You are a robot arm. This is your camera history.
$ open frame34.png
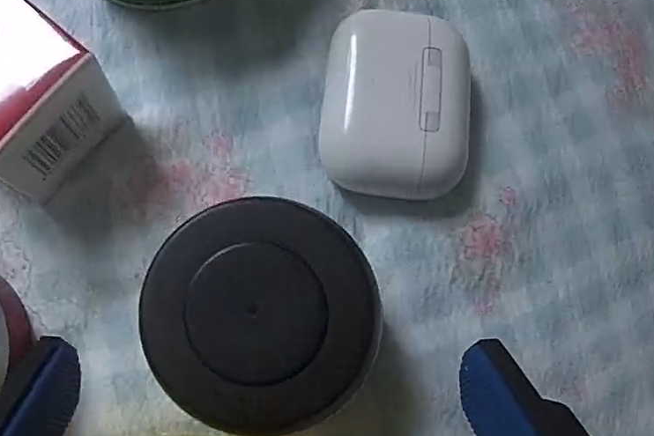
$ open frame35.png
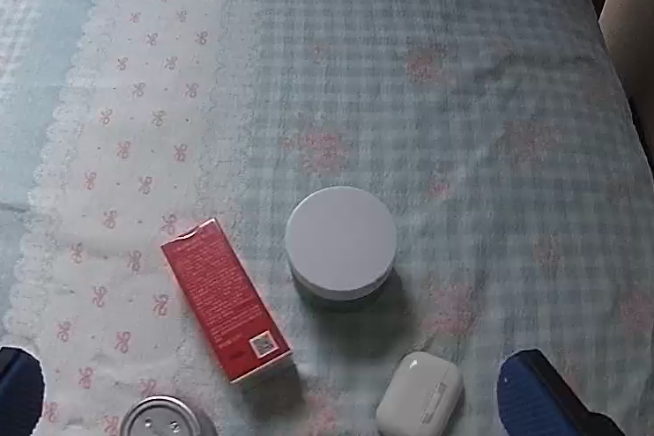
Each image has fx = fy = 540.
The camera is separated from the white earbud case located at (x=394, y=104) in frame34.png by 15 centimetres.
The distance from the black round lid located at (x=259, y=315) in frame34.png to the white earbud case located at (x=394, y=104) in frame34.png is 7 centimetres.
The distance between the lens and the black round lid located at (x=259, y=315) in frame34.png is 11 centimetres.
